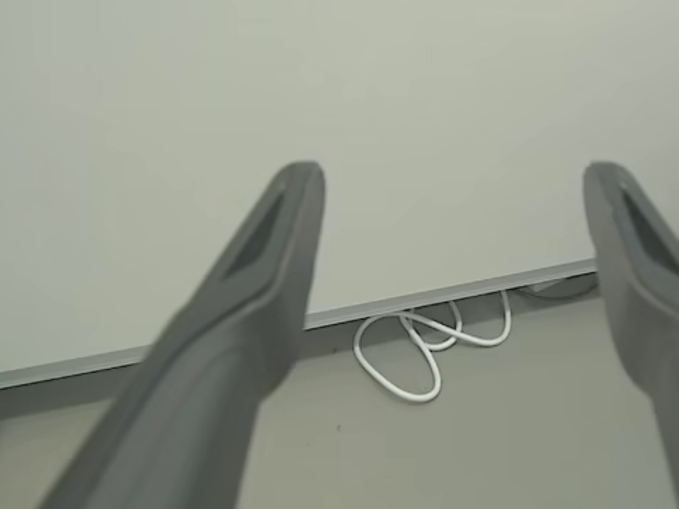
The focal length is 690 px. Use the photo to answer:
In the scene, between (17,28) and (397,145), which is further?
(397,145)

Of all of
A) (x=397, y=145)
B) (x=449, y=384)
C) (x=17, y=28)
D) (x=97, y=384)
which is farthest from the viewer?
(x=97, y=384)

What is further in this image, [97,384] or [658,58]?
[97,384]

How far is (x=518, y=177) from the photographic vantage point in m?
0.752

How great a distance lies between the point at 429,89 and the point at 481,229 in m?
0.189

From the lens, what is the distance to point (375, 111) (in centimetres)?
69.5

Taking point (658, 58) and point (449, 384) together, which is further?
point (449, 384)

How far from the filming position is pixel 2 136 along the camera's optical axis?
0.686 metres

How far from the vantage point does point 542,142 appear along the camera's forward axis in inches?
28.70

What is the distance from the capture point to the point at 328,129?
70.3cm

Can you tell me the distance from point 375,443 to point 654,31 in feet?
1.748

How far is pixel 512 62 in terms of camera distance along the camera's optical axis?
673 mm

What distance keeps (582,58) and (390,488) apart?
0.480 meters

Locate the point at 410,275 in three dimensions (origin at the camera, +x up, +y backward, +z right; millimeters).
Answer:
(-24, -815, 85)

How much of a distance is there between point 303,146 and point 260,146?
43mm

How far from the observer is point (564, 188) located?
2.509ft

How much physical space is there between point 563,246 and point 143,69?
50.3cm

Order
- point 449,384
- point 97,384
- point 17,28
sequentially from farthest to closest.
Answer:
point 97,384, point 449,384, point 17,28

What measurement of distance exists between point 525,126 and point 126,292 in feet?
1.509

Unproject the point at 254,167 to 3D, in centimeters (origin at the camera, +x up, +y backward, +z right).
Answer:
(9.0, -72.1, -8.3)

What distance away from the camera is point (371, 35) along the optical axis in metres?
0.650

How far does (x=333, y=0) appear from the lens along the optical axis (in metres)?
0.629

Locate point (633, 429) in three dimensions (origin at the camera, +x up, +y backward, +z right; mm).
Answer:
(-187, -716, 309)
